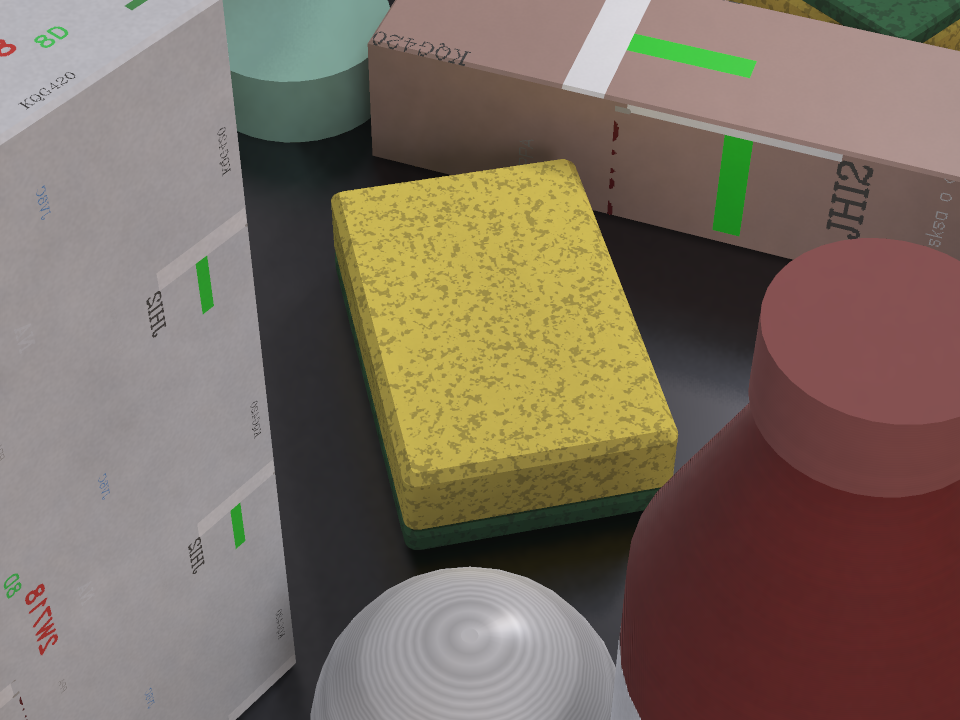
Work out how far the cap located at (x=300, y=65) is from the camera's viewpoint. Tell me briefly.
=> Maybe 49.0 cm.
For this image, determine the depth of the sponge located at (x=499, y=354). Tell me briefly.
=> 41.8 cm from the camera.
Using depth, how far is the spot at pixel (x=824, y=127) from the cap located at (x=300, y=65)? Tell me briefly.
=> Just about 13.2 cm.
